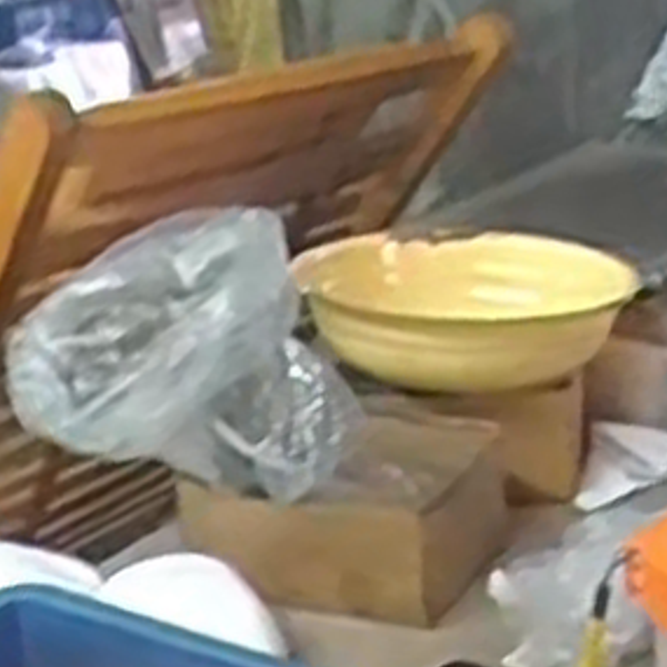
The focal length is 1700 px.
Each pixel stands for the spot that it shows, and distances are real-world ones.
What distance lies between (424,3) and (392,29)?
0.045 metres

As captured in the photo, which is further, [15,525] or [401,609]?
[15,525]

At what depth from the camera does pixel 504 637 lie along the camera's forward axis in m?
0.828

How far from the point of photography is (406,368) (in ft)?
3.221

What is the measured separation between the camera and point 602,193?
5.168 feet

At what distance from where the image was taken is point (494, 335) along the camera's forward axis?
38.43 inches

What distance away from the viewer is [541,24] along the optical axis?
1550mm

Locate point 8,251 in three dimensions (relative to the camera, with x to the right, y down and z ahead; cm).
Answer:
(-19.8, -4.9, 104.5)

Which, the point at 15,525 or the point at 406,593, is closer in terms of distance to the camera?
the point at 406,593

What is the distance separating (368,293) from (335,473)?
197mm

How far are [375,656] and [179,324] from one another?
7.81 inches

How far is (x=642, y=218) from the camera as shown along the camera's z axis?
1.563 m

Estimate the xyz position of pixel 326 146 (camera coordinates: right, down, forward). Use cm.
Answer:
(-0.5, -13.9, 128.9)

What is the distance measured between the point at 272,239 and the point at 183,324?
7.8 cm

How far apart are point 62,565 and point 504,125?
0.822 meters

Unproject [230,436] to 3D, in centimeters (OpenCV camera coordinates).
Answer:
(-5.4, 5.4, 88.5)

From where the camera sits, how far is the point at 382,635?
86.3cm

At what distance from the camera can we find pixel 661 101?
1.530m

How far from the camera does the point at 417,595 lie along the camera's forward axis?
851 millimetres

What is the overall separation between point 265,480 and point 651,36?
826 millimetres
